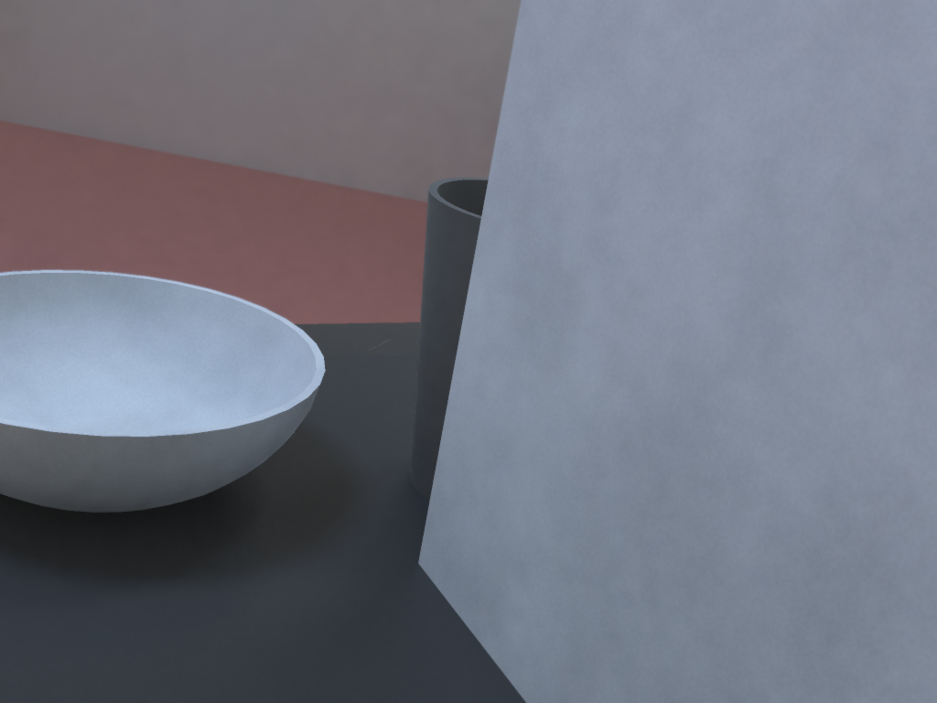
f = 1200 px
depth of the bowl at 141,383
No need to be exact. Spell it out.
Eighteen inches

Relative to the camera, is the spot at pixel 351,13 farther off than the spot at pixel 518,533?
Yes

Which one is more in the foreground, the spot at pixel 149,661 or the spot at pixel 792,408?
The spot at pixel 792,408

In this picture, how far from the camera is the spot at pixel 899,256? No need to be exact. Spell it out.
Eight inches

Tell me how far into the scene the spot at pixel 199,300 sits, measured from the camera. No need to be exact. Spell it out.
Eighteen inches

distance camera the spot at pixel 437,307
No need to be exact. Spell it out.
Sixteen inches

